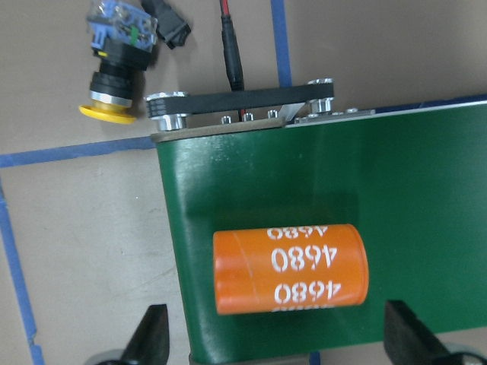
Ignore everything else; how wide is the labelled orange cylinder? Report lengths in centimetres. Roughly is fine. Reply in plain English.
Something like 4 cm.
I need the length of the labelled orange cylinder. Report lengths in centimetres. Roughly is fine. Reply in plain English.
around 8 cm
